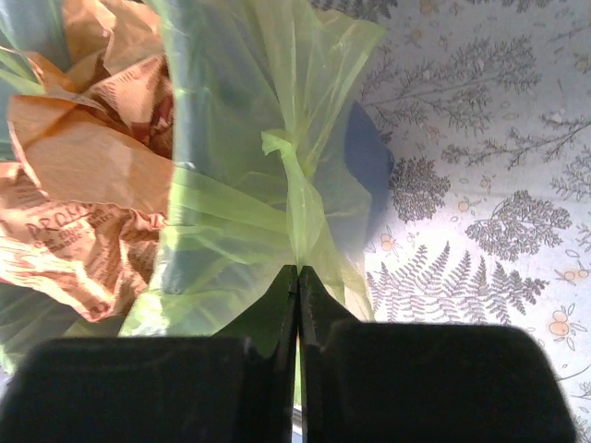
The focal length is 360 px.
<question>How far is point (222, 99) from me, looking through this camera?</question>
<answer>5.0 inches or so.</answer>
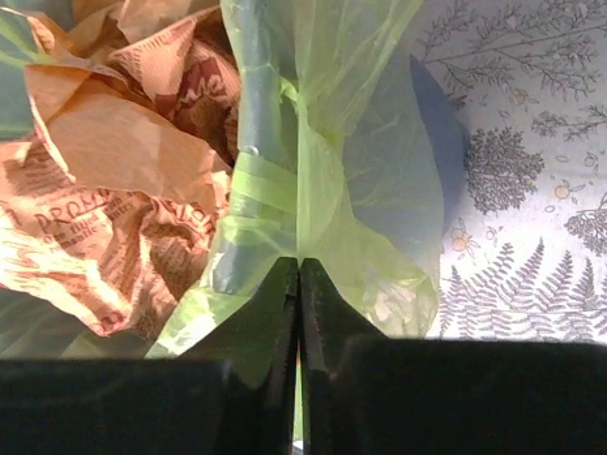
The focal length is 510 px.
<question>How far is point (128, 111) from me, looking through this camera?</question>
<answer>9.0 inches or so.</answer>
